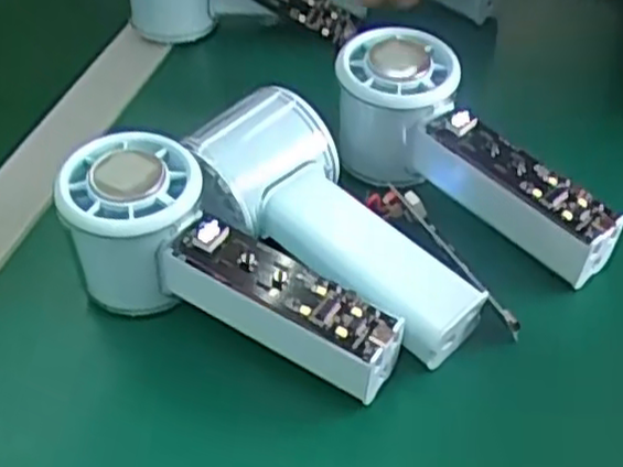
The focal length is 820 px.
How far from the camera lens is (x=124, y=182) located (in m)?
0.329

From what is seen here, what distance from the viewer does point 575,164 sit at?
0.673 meters

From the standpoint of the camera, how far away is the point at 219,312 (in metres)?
0.332

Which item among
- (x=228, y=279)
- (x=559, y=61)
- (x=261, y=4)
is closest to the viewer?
(x=228, y=279)

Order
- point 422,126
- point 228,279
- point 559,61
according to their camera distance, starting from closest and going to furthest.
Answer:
point 228,279
point 422,126
point 559,61

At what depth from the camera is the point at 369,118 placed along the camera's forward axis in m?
0.373

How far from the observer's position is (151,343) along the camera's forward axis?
14.28 inches

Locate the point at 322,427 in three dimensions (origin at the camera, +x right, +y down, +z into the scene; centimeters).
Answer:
(0.5, 8.1, 33.9)

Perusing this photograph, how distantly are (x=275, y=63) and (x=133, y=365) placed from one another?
224 mm

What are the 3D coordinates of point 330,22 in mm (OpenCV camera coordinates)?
(11, -128, 494)

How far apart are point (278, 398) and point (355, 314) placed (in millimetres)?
57

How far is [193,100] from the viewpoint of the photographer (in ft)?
1.662

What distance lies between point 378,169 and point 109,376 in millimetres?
160

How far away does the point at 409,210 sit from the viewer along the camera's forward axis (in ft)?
1.235

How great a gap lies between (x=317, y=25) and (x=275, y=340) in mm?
236

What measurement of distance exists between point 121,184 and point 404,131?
0.131m

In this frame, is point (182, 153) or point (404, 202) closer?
point (182, 153)

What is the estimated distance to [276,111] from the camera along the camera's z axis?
14.38 inches

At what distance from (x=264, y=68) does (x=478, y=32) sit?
0.480 ft

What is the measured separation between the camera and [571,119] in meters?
0.641

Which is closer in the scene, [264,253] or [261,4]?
[264,253]

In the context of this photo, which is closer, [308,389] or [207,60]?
[308,389]

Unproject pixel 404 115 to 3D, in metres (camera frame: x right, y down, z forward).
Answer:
(0.042, -0.054, 0.368)
